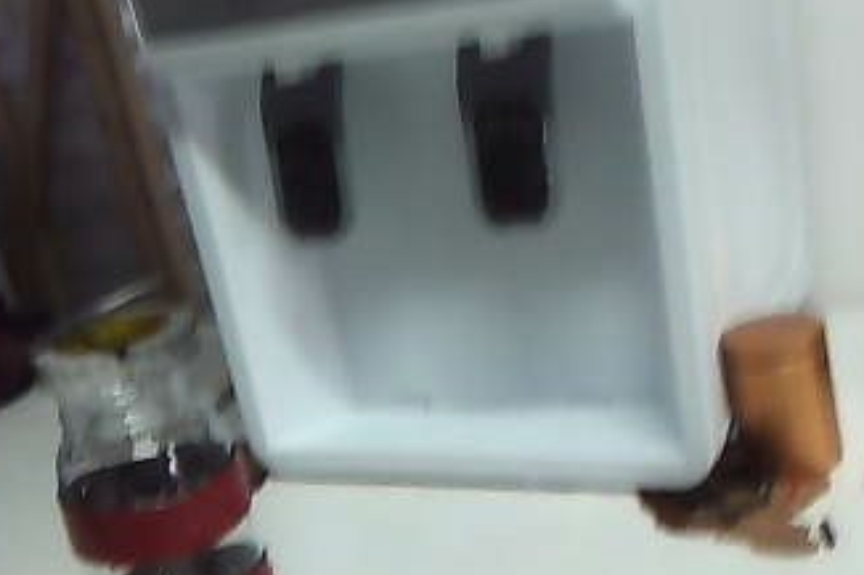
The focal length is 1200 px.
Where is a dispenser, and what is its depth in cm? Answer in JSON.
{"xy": [425, 115], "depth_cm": 55.7}
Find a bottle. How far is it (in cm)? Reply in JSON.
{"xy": [162, 512], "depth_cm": 41.2}
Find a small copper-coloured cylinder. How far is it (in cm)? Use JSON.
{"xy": [785, 393], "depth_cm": 52.9}
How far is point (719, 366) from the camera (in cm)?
53.8
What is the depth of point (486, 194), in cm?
52.0
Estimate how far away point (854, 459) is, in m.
0.551
